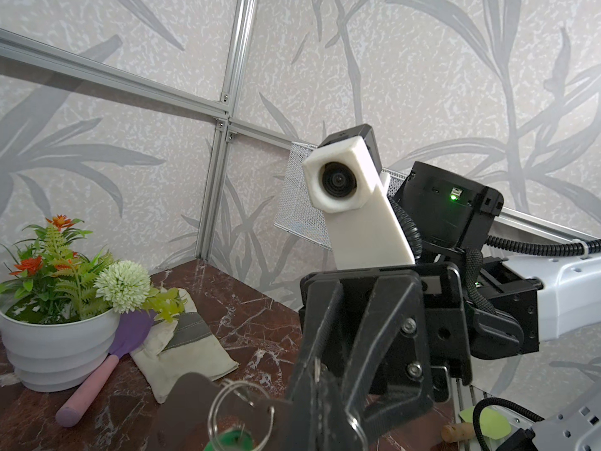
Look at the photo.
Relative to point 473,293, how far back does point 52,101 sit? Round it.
Depth difference is 0.25 meters.
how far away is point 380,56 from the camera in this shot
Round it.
Around 0.61 meters.
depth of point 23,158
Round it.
Approximately 0.46 meters.
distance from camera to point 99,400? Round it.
It's about 0.40 meters away.
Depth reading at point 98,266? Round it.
Approximately 0.40 meters.
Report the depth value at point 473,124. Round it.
0.55 meters, roughly.
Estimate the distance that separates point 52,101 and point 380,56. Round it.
roughly 0.60 meters
